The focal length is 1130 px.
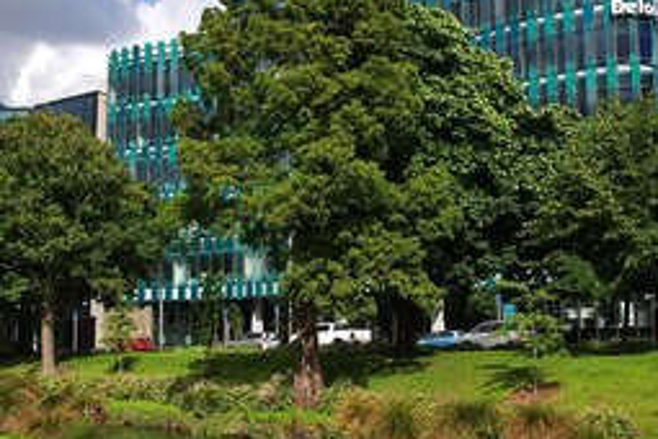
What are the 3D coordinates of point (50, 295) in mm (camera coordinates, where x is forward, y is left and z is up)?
(58864, 14367, -3902)

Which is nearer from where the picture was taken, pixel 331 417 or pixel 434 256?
pixel 331 417

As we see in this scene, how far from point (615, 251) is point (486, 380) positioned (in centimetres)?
638

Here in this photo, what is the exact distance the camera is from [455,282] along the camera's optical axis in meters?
42.8

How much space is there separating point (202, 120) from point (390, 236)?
26.0 feet

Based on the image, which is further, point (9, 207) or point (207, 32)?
point (9, 207)

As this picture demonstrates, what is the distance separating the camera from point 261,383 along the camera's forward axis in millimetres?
41003

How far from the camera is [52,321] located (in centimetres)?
5964

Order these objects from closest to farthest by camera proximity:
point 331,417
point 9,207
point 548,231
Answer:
1. point 331,417
2. point 548,231
3. point 9,207

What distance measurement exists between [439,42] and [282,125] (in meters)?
9.53

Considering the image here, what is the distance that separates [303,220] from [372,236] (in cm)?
237

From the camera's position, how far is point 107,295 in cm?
5905

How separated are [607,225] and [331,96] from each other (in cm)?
1056

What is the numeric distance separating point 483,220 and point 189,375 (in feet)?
45.5

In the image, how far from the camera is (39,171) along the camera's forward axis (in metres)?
58.3

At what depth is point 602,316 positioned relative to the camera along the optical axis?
2296 inches

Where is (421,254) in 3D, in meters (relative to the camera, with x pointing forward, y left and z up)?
(36.82, -3.04, -1.12)

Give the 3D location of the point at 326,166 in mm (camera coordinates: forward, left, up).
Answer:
(35816, 72, 1689)

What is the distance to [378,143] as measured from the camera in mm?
37154

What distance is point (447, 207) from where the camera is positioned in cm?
3825

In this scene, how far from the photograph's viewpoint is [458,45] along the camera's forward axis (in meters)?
44.2

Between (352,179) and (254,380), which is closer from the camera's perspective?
(352,179)

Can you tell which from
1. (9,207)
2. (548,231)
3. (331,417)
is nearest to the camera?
(331,417)
